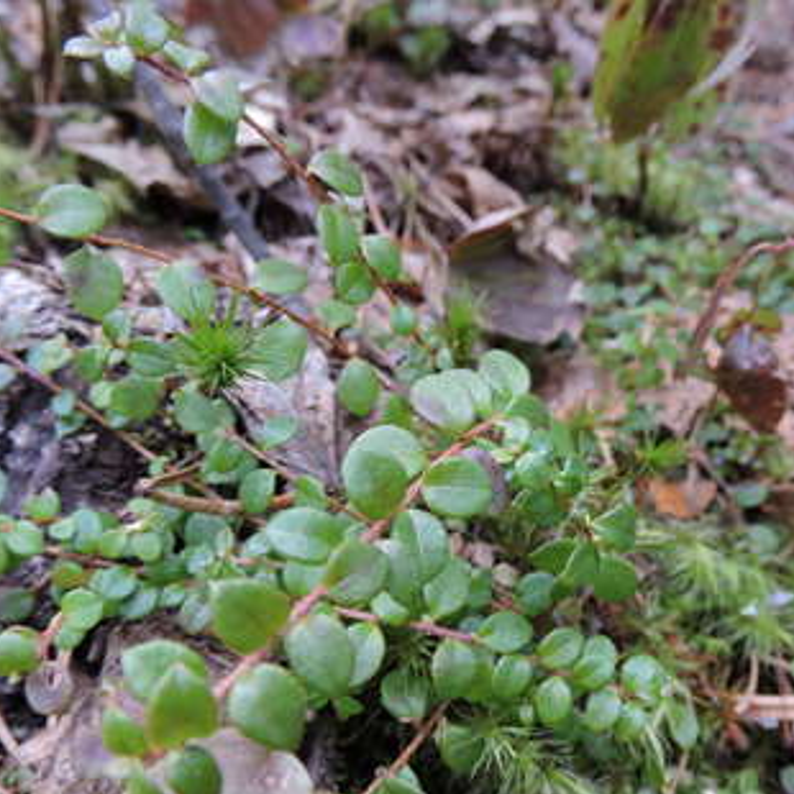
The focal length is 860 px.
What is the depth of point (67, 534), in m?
0.116
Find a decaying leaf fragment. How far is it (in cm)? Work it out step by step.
Location: (751, 377)
Edges: (741, 326), (769, 431)
Size in the image = sqrt((769 - 741)**2 + (431 - 326)**2) = 109 px
Actual size ~ 1.9 cm
Depth = focal length * actual size / size in the image = 860 * 1.9 / 109 = 15.0 cm
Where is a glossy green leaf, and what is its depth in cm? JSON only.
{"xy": [270, 708], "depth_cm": 8.5}
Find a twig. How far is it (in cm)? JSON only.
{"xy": [11, 362], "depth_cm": 13.4}
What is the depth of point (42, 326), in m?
0.139
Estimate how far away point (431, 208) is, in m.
0.195
